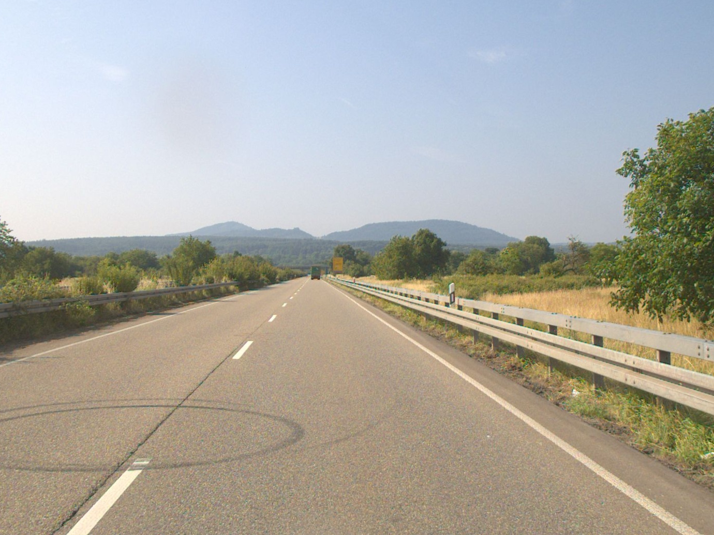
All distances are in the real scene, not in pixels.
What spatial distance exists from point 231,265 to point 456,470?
69158 mm

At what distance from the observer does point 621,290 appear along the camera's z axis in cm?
2785

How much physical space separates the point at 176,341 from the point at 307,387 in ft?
25.4

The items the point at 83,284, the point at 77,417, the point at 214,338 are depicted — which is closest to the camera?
the point at 77,417

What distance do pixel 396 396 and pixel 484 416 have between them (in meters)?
1.63

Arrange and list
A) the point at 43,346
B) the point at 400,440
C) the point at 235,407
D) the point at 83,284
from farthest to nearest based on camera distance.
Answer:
1. the point at 83,284
2. the point at 43,346
3. the point at 235,407
4. the point at 400,440

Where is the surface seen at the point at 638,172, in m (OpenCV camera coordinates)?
(8.30, -2.68, 24.95)

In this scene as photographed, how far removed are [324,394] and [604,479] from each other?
4.74m

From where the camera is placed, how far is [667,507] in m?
5.63

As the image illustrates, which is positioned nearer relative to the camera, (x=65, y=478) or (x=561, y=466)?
(x=65, y=478)

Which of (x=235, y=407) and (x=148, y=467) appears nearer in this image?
(x=148, y=467)

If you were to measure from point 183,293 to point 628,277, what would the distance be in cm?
2583

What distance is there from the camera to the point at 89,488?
5.88 m

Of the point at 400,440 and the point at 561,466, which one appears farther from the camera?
the point at 400,440

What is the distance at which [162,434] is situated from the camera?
7.88 meters

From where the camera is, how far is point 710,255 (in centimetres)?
2337

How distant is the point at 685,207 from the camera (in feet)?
75.3

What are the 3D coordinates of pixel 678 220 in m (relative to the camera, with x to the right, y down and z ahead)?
(8.87, -1.24, 23.35)

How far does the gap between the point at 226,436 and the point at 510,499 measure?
9.94ft

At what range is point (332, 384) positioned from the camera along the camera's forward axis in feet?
38.0

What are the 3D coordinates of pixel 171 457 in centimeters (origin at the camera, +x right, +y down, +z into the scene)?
(-156, 152, 699)

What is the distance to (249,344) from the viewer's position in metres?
17.7

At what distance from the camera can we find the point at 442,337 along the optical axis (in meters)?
21.6
